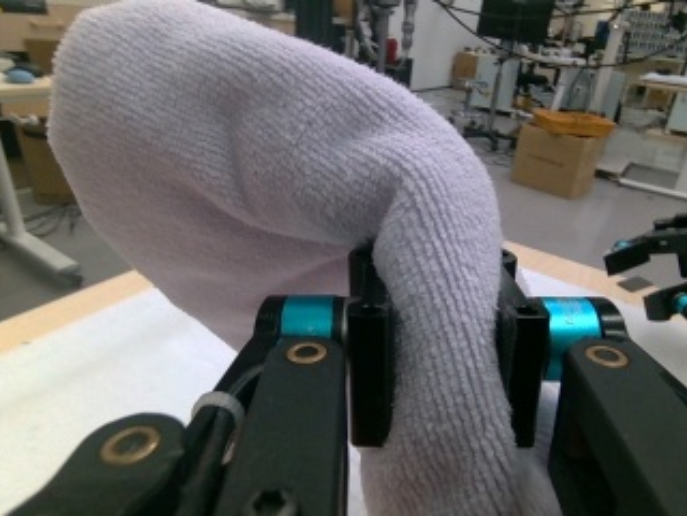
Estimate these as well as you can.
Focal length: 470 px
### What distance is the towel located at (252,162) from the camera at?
Close to 0.09 m.

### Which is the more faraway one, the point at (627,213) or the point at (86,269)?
The farther one is the point at (627,213).

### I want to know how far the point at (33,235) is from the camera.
The camera is 1.78 m from the point at (33,235).

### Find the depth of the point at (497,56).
The point at (497,56) sits about 3.93 m away.

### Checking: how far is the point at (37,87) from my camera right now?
Close to 1.32 m.

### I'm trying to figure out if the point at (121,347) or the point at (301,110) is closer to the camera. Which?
It looks like the point at (301,110) is nearer.

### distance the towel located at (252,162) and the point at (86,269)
Close to 1.83 m.

